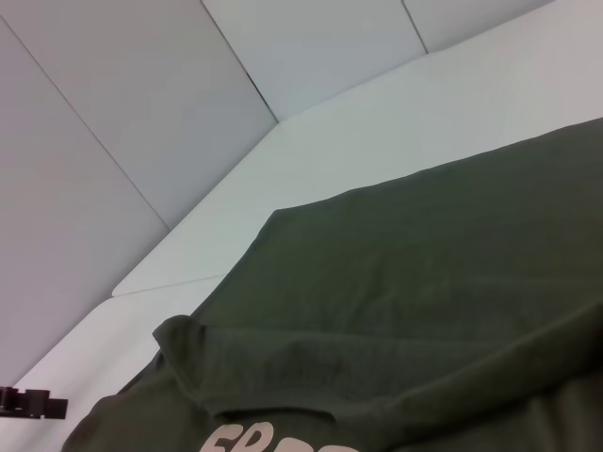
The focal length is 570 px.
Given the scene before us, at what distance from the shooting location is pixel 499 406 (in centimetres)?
29.4

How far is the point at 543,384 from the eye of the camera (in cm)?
28.5

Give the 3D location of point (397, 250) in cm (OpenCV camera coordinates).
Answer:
(8.2, 2.1, 52.1)

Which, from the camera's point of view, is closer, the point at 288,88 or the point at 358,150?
the point at 358,150

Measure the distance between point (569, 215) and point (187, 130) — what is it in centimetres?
90.4

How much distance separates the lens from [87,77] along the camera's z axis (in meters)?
1.045

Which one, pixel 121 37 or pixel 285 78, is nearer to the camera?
pixel 121 37

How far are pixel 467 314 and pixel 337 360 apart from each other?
0.103 meters

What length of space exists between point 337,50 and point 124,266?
0.601 metres

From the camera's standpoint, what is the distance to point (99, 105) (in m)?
1.053

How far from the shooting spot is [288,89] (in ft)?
4.275

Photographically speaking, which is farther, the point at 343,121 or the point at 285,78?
the point at 285,78

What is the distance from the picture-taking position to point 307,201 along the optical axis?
2.587ft

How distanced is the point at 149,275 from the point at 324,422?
2.054 ft

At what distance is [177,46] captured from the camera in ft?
3.938

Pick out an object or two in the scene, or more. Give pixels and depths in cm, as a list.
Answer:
- grey wall (114, 94): 108.0 cm

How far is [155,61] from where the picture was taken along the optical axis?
1158 mm

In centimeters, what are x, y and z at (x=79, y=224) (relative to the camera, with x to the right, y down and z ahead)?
(-39.0, -0.4, 98.7)
